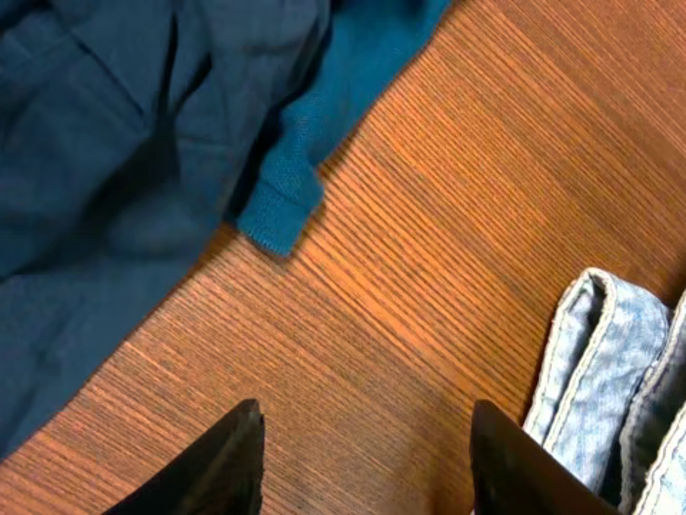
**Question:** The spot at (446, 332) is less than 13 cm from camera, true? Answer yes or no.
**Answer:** no

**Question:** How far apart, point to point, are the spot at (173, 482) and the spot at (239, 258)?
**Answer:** about 10.4 cm

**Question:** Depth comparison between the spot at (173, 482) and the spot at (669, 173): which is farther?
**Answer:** the spot at (669, 173)

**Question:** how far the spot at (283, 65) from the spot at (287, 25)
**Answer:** about 1.0 cm

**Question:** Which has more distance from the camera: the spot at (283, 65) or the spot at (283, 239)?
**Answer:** the spot at (283, 239)

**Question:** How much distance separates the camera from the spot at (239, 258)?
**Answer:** about 16.2 cm

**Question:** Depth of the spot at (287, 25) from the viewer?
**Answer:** about 12.9 cm

